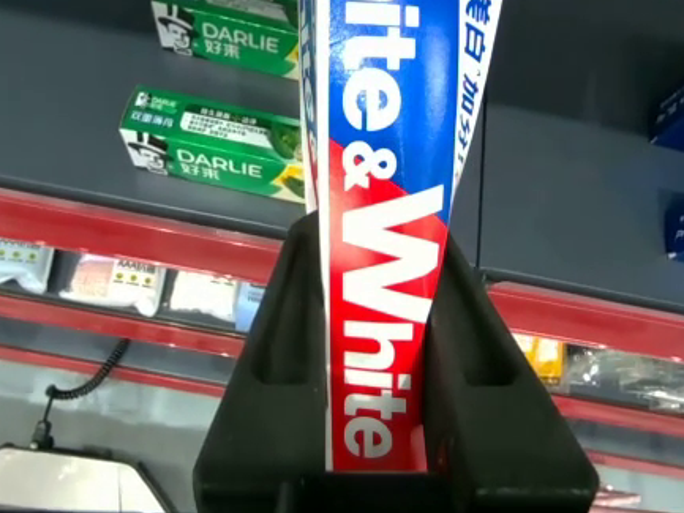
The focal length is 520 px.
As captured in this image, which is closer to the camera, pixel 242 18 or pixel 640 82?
pixel 242 18

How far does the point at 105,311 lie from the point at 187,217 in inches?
17.59

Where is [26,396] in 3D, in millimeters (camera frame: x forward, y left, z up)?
(1095, 694, -309)

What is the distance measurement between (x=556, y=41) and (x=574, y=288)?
0.690 feet

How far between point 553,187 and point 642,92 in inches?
4.90

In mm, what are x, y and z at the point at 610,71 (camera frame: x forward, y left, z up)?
(418, -216, 149)

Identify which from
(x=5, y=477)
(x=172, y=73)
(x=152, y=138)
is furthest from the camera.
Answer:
(x=5, y=477)

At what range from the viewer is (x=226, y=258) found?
1.131 ft

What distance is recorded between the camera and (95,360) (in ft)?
3.41

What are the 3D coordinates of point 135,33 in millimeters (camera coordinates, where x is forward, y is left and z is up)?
(371, 154, 165)

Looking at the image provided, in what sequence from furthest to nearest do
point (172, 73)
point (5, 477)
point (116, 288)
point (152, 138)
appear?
point (5, 477)
point (116, 288)
point (172, 73)
point (152, 138)

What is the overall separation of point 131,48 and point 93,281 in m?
0.42

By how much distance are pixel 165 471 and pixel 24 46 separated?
1000 millimetres

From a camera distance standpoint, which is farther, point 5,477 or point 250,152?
point 5,477

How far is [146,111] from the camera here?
298 millimetres

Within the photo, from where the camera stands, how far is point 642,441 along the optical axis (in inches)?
44.14

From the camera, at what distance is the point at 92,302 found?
2.257 feet

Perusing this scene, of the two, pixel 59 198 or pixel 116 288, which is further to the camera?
pixel 116 288

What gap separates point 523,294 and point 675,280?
11.4 cm

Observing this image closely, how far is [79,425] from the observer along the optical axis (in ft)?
3.62

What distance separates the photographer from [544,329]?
35.8 cm

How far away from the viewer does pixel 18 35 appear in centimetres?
35.7

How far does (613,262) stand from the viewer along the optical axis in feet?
1.18
